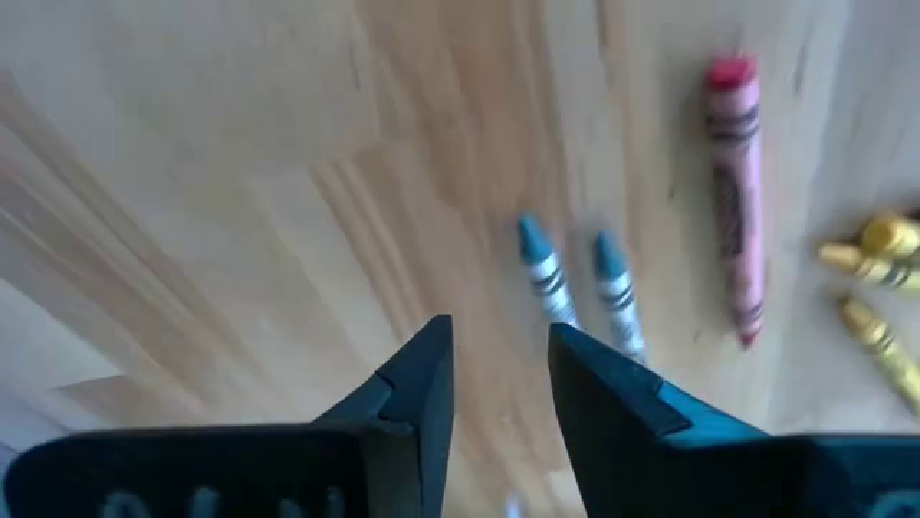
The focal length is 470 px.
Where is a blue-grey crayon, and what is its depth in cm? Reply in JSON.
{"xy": [544, 268], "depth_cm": 12.8}
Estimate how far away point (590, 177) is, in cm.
11.3
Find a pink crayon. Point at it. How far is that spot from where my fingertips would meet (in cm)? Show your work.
Where the fingertips would meet: at (513, 340), depth ≈ 10.9 cm
Pink crayon: at (733, 91), depth ≈ 9.6 cm
Ahead = object depth - fingertip depth = 9.6 - 10.9 = -1.3 cm
Right of the fingertips ≈ 4.5 cm
Down from the fingertips ≈ -5.4 cm
Straight-line distance = √(ahead² + right² + down²) = √((-1.3)² + 4.5² + (-5.4)²) = 7.1 cm
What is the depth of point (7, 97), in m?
0.10
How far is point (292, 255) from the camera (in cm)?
13.0
